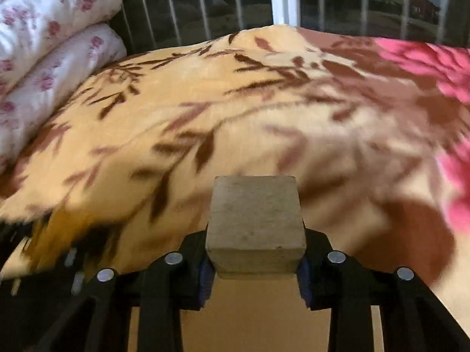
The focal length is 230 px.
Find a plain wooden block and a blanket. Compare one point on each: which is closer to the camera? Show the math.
Plain wooden block: pixel (255, 238), depth: about 8.5 cm
Blanket: pixel (416, 153), depth: about 19.3 cm
Depths: 8.5 < 19.3
Closer to the camera: plain wooden block
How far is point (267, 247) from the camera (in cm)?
8.2
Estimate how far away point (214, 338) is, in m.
0.108
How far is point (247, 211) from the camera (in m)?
0.094
